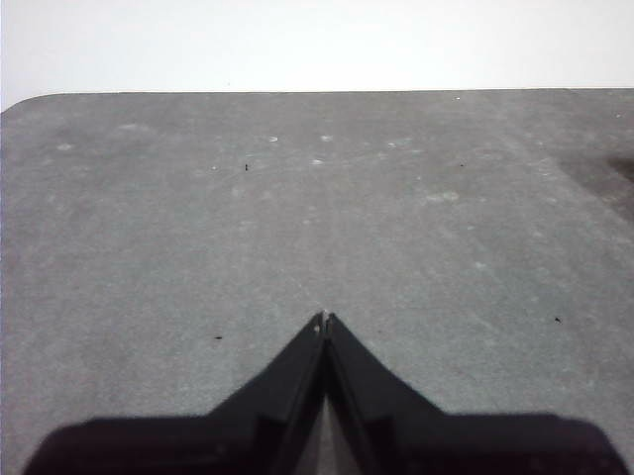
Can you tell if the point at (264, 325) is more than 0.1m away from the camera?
yes
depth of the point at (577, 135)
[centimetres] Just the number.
56.8
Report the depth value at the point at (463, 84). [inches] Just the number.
28.1
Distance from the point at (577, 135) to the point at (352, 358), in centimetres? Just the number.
58.3
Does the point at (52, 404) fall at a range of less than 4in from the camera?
no
